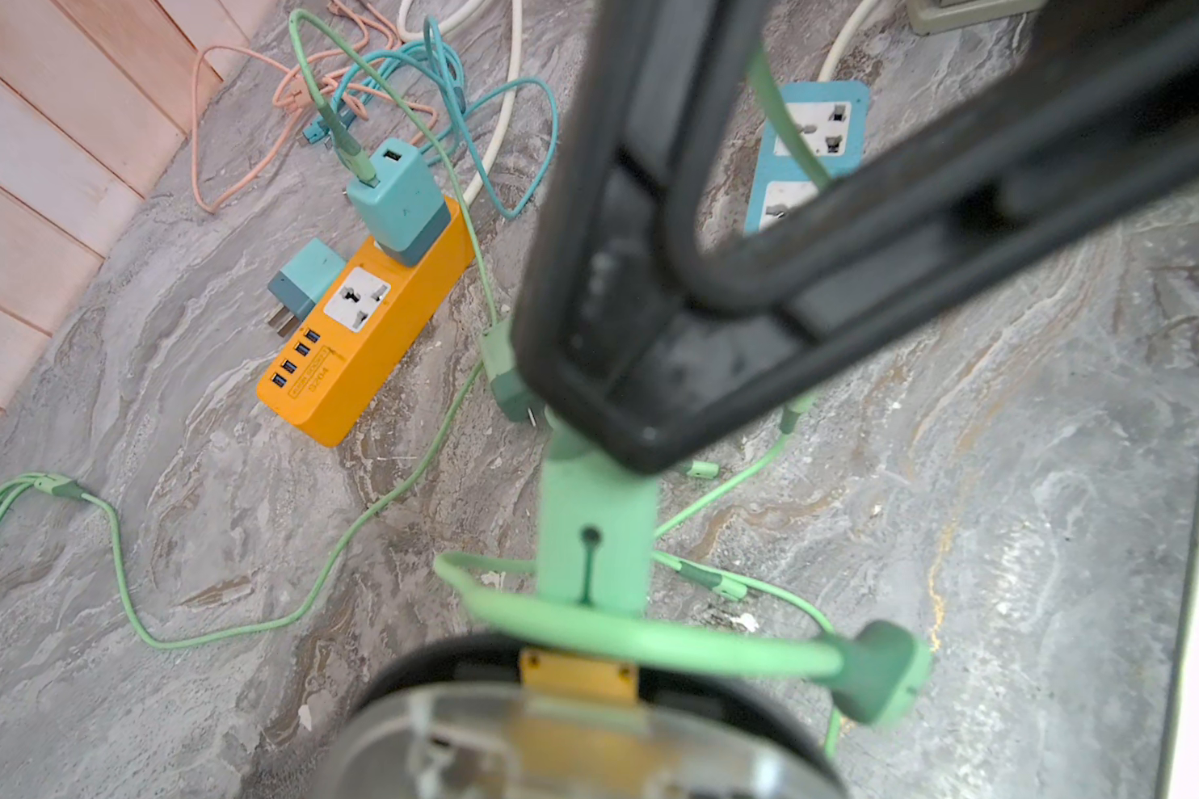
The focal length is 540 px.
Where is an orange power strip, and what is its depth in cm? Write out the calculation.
Pixel: (322, 381)
Edges: (333, 284), (413, 342)
Size in the image = sqrt((413 - 333)^2 + (342 - 284)^2) = 99 px
True size ≈ 5.6 cm
Distance from the camera = focal length * true size / size in the image = 540 * 5.6 / 99 = 30.5 cm
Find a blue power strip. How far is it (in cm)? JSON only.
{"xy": [829, 108], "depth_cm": 27.7}
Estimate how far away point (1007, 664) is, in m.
0.210
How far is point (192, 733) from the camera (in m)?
0.288
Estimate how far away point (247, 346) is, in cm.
37.1
